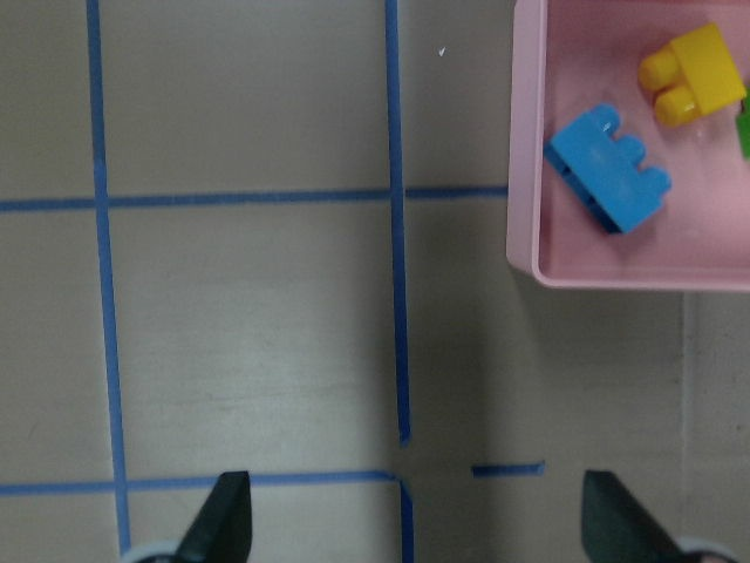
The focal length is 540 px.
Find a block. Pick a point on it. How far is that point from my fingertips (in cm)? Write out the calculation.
Where the fingertips would meet: at (420, 478), depth ≈ 16.0 cm
Block: at (598, 164), depth ≈ 41.2 cm
Forward = object depth - fingertip depth = 41.2 - 16.0 = 25.2 cm
Right of the fingertips ≈ 15.4 cm
Down from the fingertips ≈ -14.8 cm
Distance = √(forward² + right² + down²) = √(25.2² + 15.4² + (-14.8)²) = 33.0 cm
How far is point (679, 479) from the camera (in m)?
0.47
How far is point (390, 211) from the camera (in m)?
0.45
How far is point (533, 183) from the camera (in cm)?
35.1
